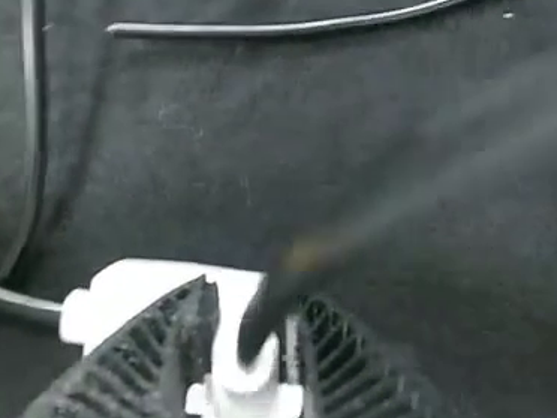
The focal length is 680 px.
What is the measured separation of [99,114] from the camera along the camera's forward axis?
161 mm

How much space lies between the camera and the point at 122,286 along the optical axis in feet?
0.494

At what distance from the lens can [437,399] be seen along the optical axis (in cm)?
9.7

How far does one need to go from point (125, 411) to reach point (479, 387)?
9.1 centimetres

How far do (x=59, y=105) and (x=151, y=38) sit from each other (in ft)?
0.090

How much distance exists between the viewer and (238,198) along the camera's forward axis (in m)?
0.158

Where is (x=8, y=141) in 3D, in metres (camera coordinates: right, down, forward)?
(-0.065, -0.016, 0.164)

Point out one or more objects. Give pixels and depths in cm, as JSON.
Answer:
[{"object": "plug", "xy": [241, 408], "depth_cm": 12.0}]

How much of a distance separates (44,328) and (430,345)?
93mm

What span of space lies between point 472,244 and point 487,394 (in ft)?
0.113

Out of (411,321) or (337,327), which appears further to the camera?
(411,321)

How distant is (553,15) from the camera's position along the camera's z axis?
14.8cm

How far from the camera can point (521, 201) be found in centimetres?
15.2

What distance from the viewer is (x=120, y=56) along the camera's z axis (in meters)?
0.159

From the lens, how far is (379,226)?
0.155 m

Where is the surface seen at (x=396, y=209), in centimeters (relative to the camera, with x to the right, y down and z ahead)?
(2.7, 0.0, 15.5)
